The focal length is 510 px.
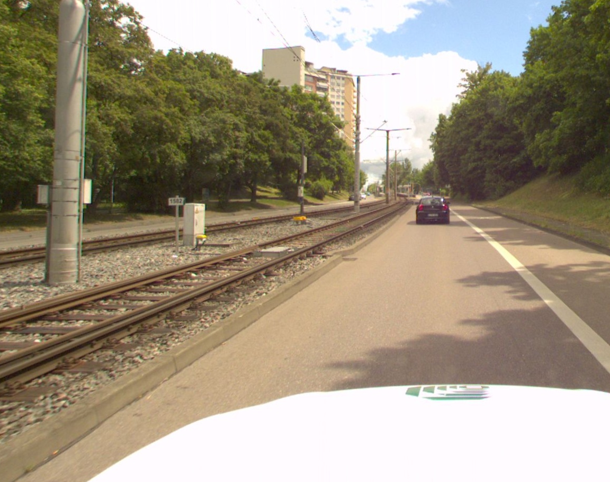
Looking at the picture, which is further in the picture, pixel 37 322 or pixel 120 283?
pixel 120 283

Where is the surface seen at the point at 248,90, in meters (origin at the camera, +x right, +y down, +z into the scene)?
(-4.62, -13.38, 48.15)

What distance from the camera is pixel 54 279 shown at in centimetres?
991

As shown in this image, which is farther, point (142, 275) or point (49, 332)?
point (142, 275)

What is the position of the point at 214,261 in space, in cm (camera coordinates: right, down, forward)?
(-180, 41, 1222)

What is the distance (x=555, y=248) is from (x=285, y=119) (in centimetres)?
3869

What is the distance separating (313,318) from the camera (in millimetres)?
6757

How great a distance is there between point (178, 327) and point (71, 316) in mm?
1805

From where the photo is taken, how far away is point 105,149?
25.9 metres

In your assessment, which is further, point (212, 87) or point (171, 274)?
point (212, 87)

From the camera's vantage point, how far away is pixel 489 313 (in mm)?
6282

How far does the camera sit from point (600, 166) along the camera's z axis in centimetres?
2462

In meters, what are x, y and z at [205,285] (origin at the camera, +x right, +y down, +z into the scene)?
(-1.53, 0.72, 9.55)

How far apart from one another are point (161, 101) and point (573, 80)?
2203 cm

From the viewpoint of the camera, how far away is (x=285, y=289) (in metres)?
8.07

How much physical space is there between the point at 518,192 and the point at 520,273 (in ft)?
145

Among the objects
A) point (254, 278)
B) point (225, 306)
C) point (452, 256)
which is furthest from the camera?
point (452, 256)

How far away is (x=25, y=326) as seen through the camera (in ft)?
23.4

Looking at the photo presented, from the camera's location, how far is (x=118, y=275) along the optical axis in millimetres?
11018

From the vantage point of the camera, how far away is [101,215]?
31945 mm

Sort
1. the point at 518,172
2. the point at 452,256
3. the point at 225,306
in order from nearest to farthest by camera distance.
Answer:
the point at 225,306 → the point at 452,256 → the point at 518,172

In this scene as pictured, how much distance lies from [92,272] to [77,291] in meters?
1.94

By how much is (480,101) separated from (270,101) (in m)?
28.7
